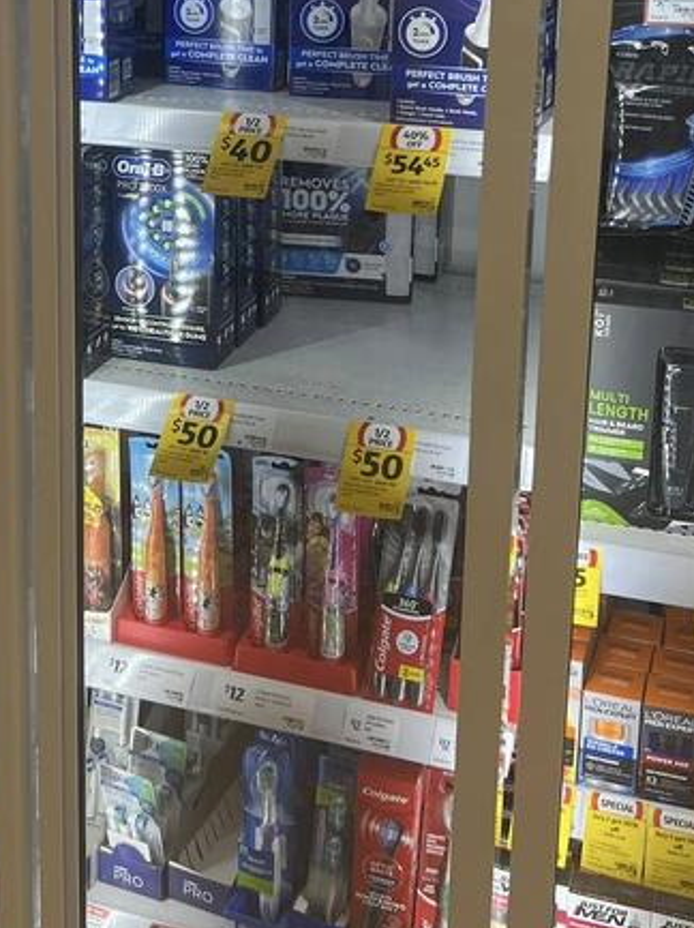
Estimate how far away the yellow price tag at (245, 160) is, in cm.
176.9
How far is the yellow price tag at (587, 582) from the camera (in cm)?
178.2
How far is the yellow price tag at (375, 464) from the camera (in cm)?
178.0
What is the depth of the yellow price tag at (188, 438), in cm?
187.7
